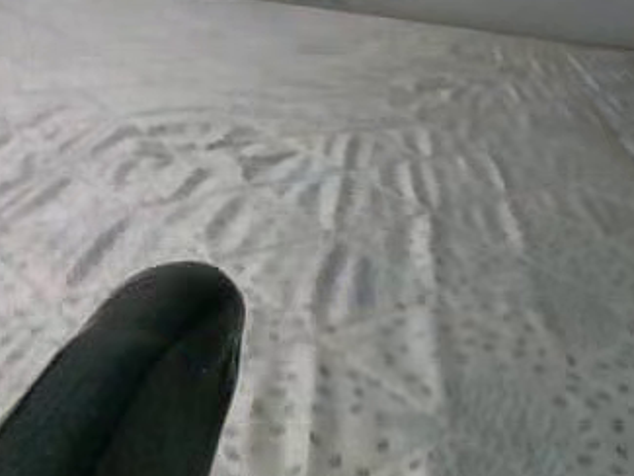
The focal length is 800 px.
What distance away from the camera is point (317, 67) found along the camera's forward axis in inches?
40.34

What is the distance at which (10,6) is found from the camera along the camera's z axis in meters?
1.142

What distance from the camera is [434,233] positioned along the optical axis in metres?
0.591

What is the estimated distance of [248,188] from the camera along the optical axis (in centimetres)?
63.7

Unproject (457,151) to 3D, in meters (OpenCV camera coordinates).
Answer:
(0.139, -0.086, 0.773)

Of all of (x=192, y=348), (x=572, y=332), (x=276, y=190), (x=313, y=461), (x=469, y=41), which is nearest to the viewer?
(x=192, y=348)

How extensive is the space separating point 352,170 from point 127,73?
0.331 metres

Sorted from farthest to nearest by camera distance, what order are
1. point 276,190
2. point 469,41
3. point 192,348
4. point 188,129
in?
1. point 469,41
2. point 188,129
3. point 276,190
4. point 192,348

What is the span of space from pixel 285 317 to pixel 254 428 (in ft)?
0.337

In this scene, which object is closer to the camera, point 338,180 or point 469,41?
point 338,180

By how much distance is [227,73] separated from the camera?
0.945 m

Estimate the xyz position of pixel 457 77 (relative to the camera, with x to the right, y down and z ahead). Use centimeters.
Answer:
(18.9, -21.7, 105.5)

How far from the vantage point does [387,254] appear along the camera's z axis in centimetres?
55.1

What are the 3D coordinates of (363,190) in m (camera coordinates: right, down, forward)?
(0.040, -0.040, 0.656)

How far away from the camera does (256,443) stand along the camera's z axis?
14.26 inches

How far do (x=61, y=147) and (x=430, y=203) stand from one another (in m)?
0.301

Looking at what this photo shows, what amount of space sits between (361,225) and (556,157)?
302mm

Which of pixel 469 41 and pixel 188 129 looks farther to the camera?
pixel 469 41

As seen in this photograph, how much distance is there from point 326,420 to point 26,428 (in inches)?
12.58

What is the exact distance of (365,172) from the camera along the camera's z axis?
2.278ft

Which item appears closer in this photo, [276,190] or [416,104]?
[276,190]

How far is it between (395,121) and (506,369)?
0.456 m

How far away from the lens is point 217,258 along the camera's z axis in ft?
1.716
